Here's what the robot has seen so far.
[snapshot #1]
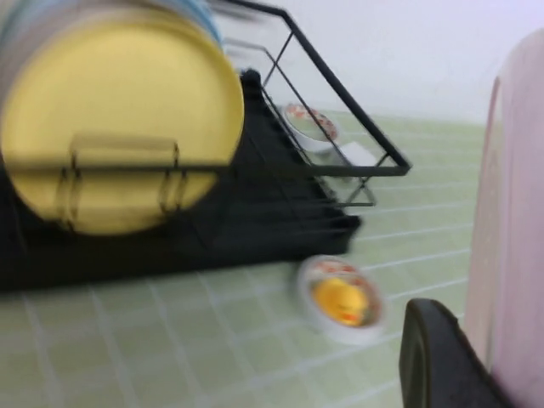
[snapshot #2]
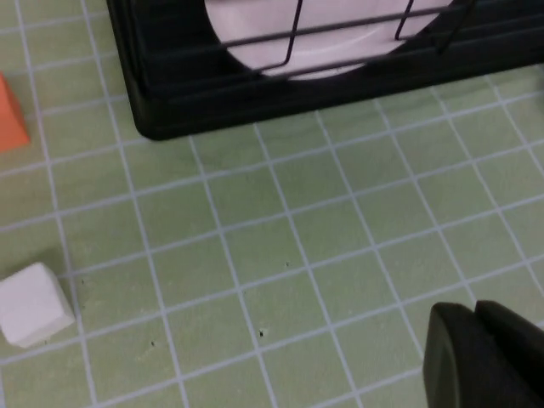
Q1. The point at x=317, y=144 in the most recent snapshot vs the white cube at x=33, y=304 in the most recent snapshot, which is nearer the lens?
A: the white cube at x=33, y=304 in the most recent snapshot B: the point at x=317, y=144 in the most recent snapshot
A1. A

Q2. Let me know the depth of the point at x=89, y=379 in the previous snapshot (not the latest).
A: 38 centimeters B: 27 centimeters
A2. A

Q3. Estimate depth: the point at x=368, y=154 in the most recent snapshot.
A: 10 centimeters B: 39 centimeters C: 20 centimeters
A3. B

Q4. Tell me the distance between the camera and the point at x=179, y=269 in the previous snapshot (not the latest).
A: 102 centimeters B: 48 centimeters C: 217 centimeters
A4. B

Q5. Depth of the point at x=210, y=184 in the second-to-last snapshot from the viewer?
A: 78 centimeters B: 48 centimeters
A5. B

